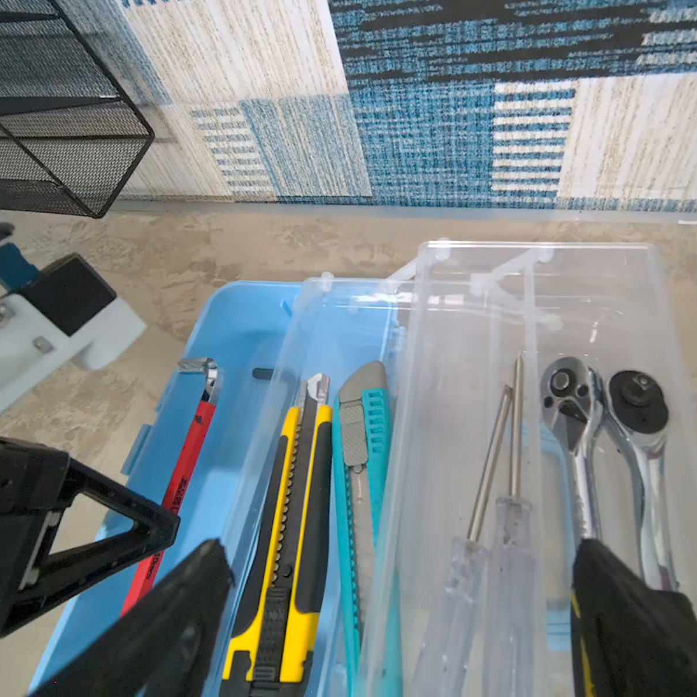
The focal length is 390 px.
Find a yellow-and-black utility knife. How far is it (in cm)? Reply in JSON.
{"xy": [269, 657], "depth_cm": 17.0}
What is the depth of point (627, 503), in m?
0.159
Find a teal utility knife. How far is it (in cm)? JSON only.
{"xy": [362, 415], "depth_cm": 22.2}
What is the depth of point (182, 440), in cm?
28.4
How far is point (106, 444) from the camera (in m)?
0.352
